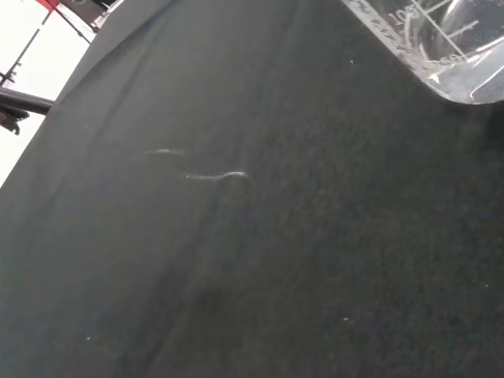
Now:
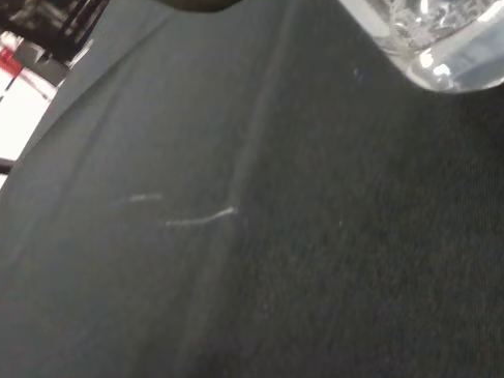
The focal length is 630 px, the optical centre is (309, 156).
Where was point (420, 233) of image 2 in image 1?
[379, 206]
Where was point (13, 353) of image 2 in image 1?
[50, 276]
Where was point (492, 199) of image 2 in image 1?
[432, 185]
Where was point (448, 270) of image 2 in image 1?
[393, 237]
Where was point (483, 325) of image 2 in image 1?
[410, 280]
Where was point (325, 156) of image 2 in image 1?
[318, 134]
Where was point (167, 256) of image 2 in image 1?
[184, 205]
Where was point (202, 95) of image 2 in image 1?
[224, 63]
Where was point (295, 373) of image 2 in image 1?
[275, 306]
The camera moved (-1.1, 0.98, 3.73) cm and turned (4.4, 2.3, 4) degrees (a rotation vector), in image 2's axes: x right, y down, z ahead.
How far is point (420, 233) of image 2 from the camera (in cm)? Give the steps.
Same point in image 1: (379, 206)
Lens distortion: small
Without the rotation = (379, 206) rotated by (-4.4, -2.3, -4) degrees = (359, 251)
Shift in x = 359 - 420 = -61 px
Pixels from centre = 359 - 309 = 50 px
Depth = (focal length × move right - pixels from centre × move ahead) / shift = (630 × (-1.1) - 50 × 3.73) / (-61) = (-693 - 186.5) / (-61) = -879.5 / (-61) = 14.4 cm
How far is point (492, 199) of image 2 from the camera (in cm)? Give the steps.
Same point in image 1: (432, 185)
Lens distortion: small
Without the rotation = (432, 185) rotated by (-4.4, -2.3, -4) degrees = (410, 226)
Shift in x = 410 - 492 = -82 px
Pixels from centre = 410 - 309 = 101 px
Depth = (focal length × move right - pixels from centre × move ahead) / shift = (630 × (-1.1) - 101 × 3.73) / (-82) = (-693 - 376.73) / (-82) = -1069.73 / (-82) = 13.0 cm
